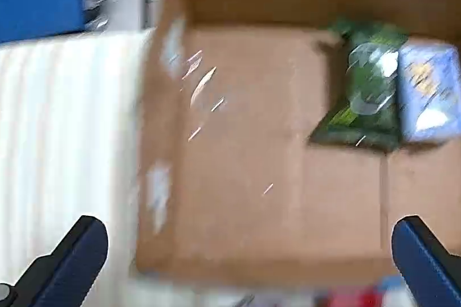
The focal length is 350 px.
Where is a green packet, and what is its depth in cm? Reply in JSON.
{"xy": [364, 118], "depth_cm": 30.9}
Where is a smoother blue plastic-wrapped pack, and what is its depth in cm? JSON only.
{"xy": [431, 82], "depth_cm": 31.4}
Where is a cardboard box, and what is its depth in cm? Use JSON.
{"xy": [247, 203], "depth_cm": 32.1}
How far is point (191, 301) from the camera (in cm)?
30.3
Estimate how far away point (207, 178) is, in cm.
32.7
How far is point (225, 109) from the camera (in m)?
0.345
